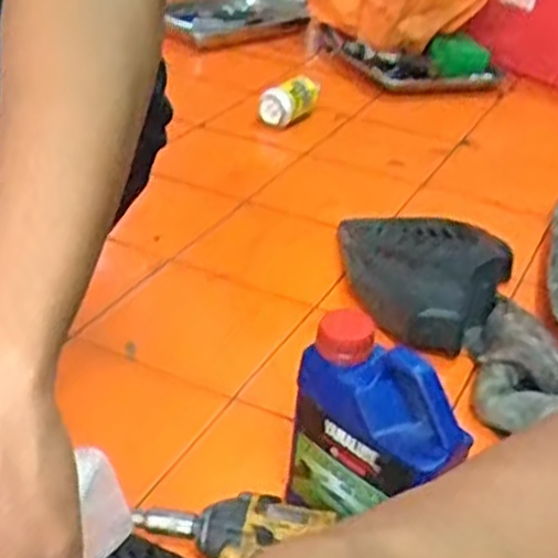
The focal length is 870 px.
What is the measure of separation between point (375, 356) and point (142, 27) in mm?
314

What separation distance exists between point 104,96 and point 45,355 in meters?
0.13

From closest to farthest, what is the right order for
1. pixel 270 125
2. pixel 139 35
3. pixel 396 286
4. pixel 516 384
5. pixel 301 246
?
pixel 139 35
pixel 516 384
pixel 396 286
pixel 301 246
pixel 270 125

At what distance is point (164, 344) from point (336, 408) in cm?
42.4

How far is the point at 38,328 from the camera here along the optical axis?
0.38 meters

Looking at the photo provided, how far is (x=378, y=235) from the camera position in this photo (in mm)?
1135

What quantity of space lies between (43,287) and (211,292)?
0.68m

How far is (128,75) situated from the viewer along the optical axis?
43.0 cm

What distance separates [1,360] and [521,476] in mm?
227

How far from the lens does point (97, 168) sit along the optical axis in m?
0.41

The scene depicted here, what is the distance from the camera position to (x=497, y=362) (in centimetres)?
89.1

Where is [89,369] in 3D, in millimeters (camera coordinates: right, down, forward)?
(-201, 97, 922)

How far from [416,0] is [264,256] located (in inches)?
33.62

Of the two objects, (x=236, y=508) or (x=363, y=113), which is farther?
(x=363, y=113)

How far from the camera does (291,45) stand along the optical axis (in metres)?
1.81

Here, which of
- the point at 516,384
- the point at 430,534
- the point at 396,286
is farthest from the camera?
the point at 396,286

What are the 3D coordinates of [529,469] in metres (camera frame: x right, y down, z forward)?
(0.075, 0.057, 0.260)

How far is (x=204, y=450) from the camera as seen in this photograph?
89.3 centimetres

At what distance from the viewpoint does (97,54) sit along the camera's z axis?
41.9cm

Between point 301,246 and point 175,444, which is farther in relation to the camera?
point 301,246

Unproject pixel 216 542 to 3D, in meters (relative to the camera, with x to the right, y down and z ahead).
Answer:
(-0.048, 0.201, 0.657)

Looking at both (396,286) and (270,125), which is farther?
(270,125)

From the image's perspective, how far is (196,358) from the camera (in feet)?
3.34
